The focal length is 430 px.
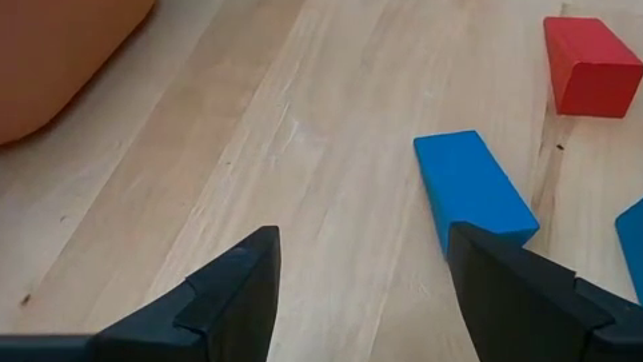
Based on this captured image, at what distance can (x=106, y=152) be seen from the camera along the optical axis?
0.21 m

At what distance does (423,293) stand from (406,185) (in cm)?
4.8

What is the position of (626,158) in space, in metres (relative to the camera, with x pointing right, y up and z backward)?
(0.136, 0.010, -0.191)

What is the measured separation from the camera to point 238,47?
0.24m

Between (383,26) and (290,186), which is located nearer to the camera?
(290,186)

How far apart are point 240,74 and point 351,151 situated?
0.251 feet

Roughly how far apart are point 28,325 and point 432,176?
176mm

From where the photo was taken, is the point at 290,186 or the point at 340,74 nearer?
the point at 290,186

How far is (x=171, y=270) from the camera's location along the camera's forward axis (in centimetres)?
18.1

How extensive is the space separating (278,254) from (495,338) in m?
0.05

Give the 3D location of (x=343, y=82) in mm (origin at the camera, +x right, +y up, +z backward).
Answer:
(11, 51, -222)

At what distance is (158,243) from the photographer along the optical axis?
187 millimetres

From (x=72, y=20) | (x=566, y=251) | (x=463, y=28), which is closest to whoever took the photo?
(x=566, y=251)

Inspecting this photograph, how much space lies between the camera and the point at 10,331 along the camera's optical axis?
17.3cm

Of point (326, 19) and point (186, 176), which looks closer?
point (186, 176)

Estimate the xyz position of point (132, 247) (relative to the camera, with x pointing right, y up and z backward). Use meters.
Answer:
(-0.082, -0.029, -0.187)

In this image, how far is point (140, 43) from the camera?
246 mm

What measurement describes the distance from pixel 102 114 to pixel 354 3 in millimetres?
152

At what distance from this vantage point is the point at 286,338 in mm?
166

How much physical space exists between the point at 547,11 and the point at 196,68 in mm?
195

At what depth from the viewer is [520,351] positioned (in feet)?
0.24

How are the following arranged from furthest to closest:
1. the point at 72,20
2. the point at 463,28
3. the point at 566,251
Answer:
the point at 463,28 > the point at 72,20 > the point at 566,251

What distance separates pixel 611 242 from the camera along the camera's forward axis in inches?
6.86
